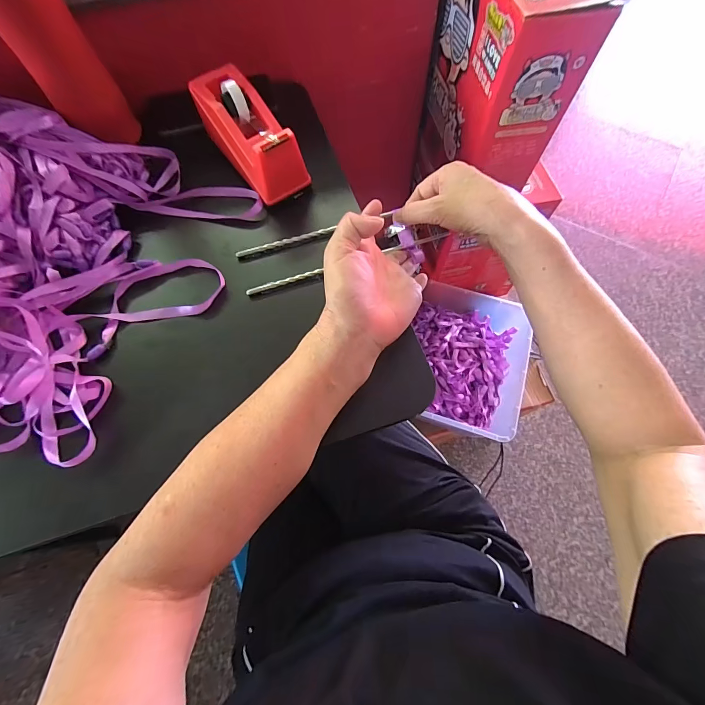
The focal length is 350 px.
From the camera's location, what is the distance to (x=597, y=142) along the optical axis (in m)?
1.626

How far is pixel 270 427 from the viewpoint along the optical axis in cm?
24.6

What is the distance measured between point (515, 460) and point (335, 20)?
1.076 metres

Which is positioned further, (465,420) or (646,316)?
(646,316)

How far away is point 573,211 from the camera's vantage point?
1.427 meters

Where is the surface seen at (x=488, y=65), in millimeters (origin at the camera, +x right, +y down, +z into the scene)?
(160, -337, 408)

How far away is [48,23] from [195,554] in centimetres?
51.1

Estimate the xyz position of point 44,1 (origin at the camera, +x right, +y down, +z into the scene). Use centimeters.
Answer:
(-29.6, -33.7, 33.3)

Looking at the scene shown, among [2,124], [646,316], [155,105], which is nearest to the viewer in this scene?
[2,124]

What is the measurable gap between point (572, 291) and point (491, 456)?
0.862 metres

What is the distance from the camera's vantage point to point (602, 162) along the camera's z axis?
61.23 inches

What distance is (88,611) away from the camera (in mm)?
212

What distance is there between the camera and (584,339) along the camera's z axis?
278mm

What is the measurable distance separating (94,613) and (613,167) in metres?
2.101

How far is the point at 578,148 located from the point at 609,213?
41.5 cm

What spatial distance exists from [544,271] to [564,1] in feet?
0.991

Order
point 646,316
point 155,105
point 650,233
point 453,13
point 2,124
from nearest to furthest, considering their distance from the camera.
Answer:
point 2,124, point 453,13, point 155,105, point 646,316, point 650,233

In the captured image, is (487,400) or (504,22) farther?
(487,400)

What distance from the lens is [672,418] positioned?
0.845ft

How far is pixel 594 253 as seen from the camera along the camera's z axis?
134.1 cm

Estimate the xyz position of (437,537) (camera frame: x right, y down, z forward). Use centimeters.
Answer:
(10.3, 22.4, 42.1)

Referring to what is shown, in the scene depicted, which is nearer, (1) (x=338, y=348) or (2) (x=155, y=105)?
(1) (x=338, y=348)

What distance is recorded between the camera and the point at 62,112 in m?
0.389
